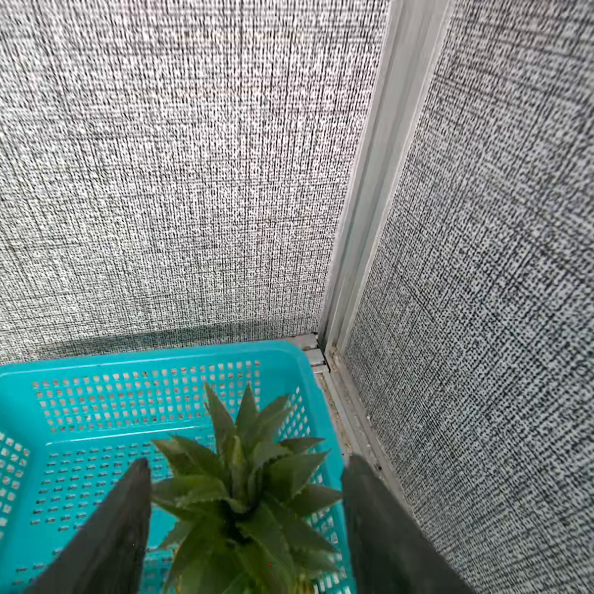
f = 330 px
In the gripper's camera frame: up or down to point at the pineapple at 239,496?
down

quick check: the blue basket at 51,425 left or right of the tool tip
left

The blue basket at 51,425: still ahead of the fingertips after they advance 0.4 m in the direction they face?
nope

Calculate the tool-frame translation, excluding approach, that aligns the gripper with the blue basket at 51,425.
left 0.233 m and down 0.219 m

